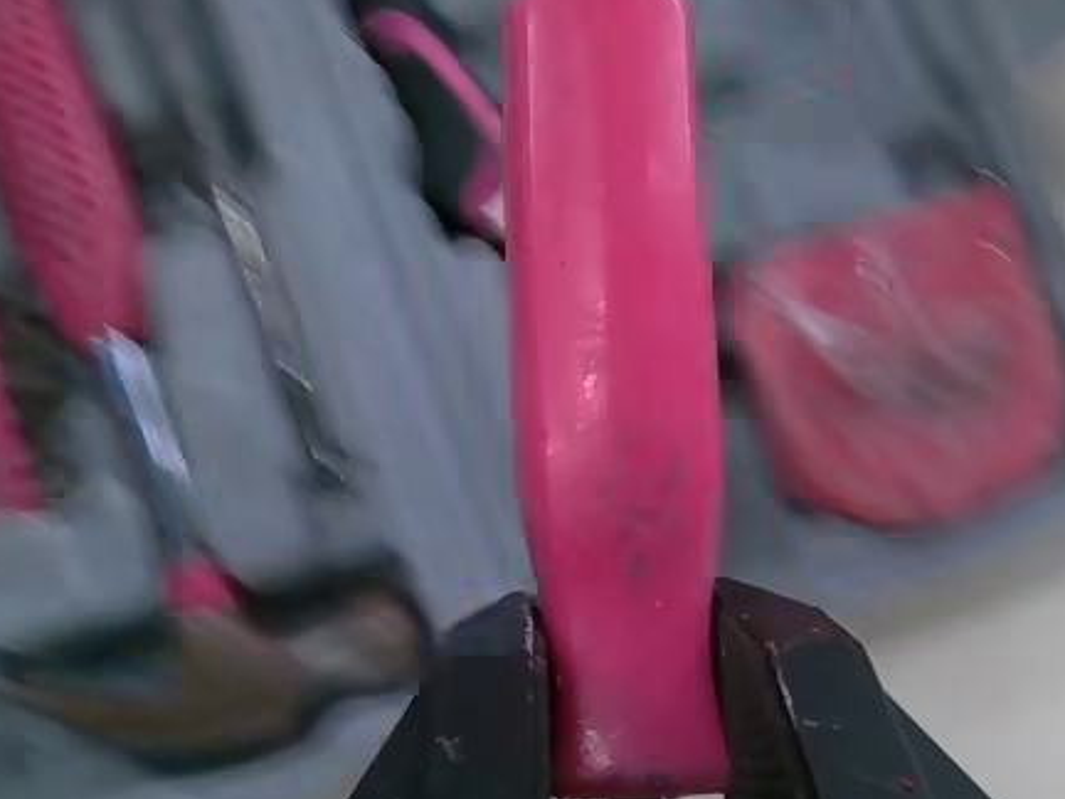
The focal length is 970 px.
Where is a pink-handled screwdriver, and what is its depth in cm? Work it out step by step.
Position in the image: (600, 366)
Opposite edges: (527, 545), (719, 534)
Span in pixels = √((719 − 527)² + (545 − 534)²) = 192 px
Real span ≈ 1.8 cm
Depth = focal length × real span ÷ span in pixels = 970 × 1.8 ÷ 192 = 9.1 cm
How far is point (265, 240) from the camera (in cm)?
18.3
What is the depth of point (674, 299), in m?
0.092
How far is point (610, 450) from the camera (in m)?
0.089
